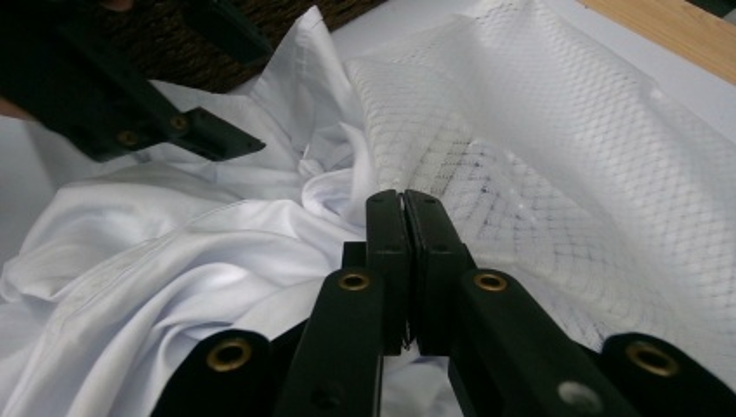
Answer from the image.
[request] What distance separates point x=492, y=72 from the camera?
[reply] Around 0.285 m.
[request] Depth to the shirt located at x=174, y=261, please.
[reply] Around 0.177 m.
[request] What distance separates point x=540, y=23 from the camera?
[reply] Around 0.304 m.
[request] what's the real distance the shirt located at x=174, y=261 to point x=540, y=23
[reply] Around 0.316 m.
[request] Of the two, point x=662, y=223 and point x=707, y=358, which is closest to the camera?
[reply] Point x=707, y=358.
[request] What's the camera's distance to point x=660, y=131?
[reply] Around 0.242 m.
